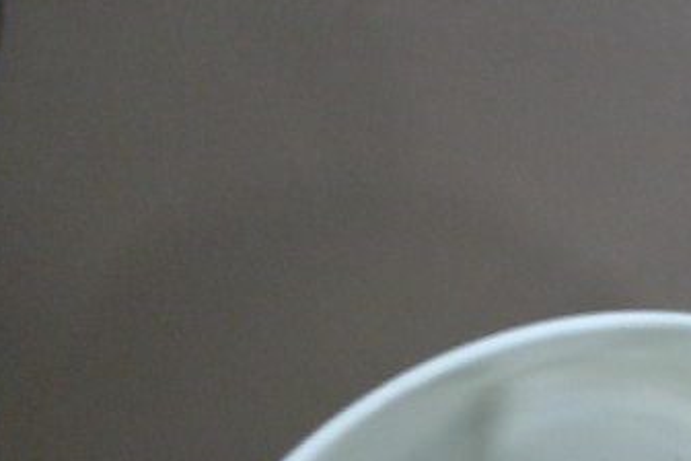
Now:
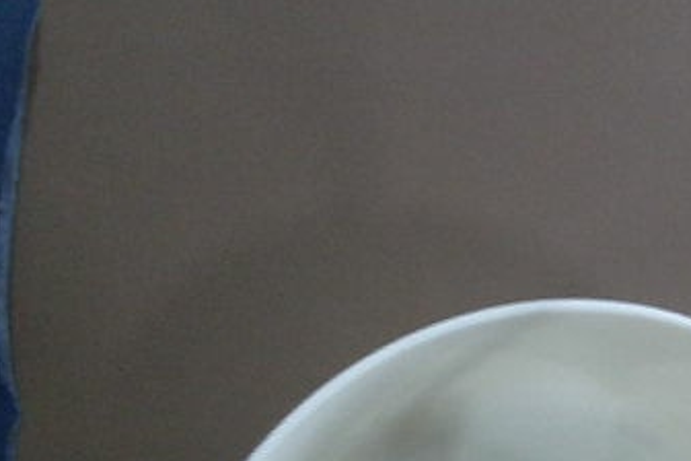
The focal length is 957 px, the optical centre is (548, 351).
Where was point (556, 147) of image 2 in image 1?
[578, 110]
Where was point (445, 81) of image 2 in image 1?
[455, 38]
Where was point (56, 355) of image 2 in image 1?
[25, 344]
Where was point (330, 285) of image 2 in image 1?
[330, 264]
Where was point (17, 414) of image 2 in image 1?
out of view
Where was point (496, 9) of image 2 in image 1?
out of view
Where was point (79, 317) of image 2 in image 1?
[50, 303]
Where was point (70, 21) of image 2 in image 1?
out of view
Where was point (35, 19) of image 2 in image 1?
out of view
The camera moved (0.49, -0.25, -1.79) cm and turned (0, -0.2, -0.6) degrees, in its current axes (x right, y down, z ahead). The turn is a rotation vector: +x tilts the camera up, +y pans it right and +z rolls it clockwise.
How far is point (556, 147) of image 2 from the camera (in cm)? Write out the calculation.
Match in image 1: (578, 110)
Lens distortion: small
Without the rotation = (578, 110) rotated by (0, 0.2, 0.6) degrees = (584, 110)
Disparity in y = 110 - 147 = -37 px
Pixels from centre = 110 - 351 = -241 px
Depth = (focal length * move down - pixels from centre * move ahead) / disparity = (957 * (-0.25) - (-241) * (-1.79)) / (-37) = (-239.25 - 431.39) / (-37) = -670.64 / (-37) = 18.1 cm
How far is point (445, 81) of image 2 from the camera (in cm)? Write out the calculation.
Match in image 1: (455, 38)
Lens distortion: small
Without the rotation = (455, 38) rotated by (0, 0.2, 0.6) degrees = (462, 37)
Disparity in y = 37 - 81 = -44 px
Pixels from centre = 37 - 351 = -314 px
Depth = (focal length * move down - pixels from centre * move ahead) / disparity = (957 * (-0.25) - (-314) * (-1.79)) / (-44) = (-239.25 - 562.06) / (-44) = -801.31 / (-44) = 18.2 cm
